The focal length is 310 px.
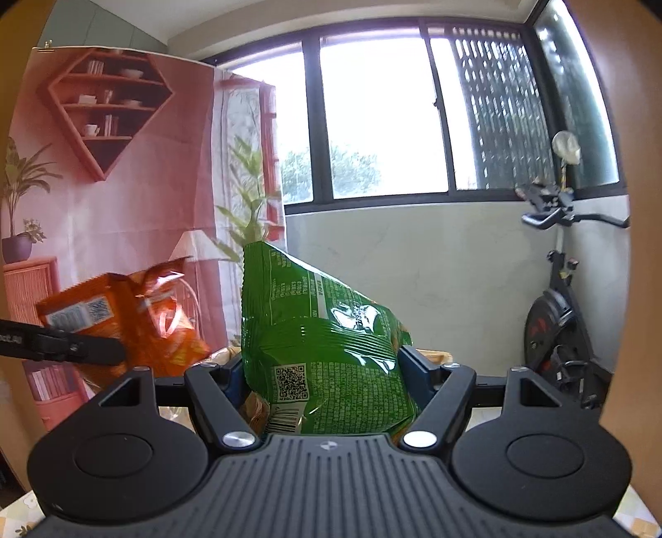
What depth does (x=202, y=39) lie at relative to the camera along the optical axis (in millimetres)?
1578

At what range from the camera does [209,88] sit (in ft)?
3.63

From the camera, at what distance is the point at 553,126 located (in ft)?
4.39

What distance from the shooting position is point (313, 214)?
1679 mm

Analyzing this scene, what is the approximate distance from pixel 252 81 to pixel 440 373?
5.305 feet

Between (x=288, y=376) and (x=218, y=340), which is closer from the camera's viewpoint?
(x=288, y=376)

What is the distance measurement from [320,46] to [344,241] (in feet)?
4.35

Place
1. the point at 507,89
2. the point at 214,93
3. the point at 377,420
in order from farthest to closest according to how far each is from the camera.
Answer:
the point at 507,89 > the point at 214,93 > the point at 377,420

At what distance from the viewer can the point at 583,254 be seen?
1122 millimetres

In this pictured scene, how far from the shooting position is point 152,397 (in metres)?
0.07

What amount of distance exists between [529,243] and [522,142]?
62.4 cm

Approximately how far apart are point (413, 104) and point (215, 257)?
1.39m

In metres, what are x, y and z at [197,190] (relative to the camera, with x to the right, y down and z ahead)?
(-0.528, -0.349, 1.129)

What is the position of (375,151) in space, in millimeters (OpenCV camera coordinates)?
(259, -721, 1653)

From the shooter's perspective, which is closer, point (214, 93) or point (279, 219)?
point (214, 93)

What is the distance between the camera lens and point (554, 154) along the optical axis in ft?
4.61

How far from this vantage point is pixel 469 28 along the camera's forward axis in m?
1.40

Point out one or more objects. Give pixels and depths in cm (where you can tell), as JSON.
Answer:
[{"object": "orange snack bag", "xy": [124, 323]}, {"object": "exercise bike", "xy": [559, 323], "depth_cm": 99.5}, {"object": "green snack bag", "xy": [323, 348], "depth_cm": 11.2}]
